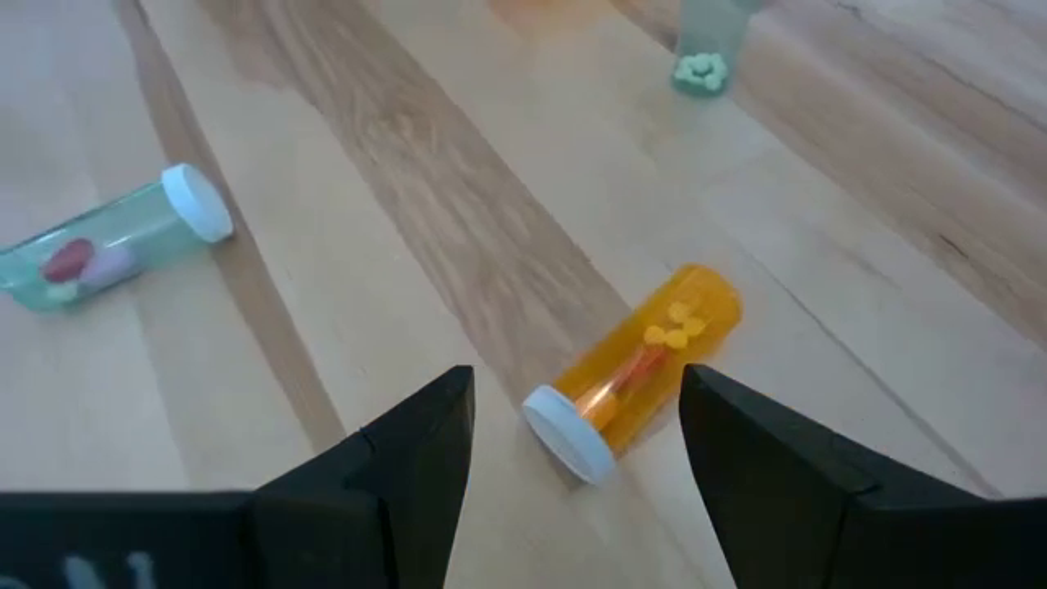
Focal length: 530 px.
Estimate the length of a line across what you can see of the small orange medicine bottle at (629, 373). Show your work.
Real span ≈ 6.9 cm
Opposite edges: (552, 451), (723, 279)
Span in pixels = √((723 − 552)² + (451 − 279)²) = 243 px
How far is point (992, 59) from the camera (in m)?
0.205
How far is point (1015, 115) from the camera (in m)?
0.192
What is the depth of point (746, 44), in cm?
21.8
